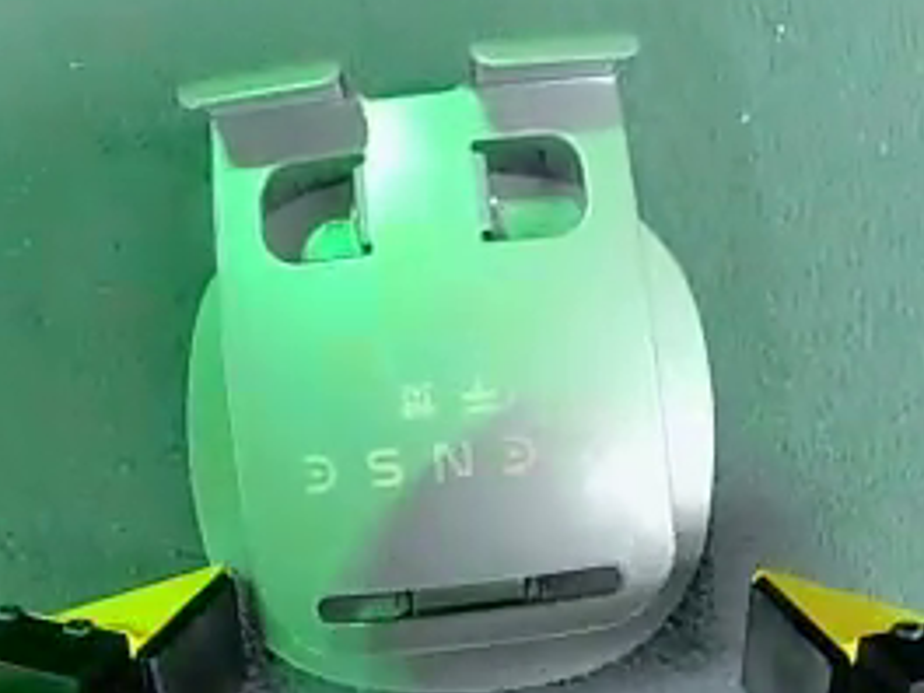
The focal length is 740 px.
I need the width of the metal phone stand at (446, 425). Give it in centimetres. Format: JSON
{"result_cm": 8.3}

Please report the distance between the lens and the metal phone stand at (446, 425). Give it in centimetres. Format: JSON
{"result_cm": 9.5}

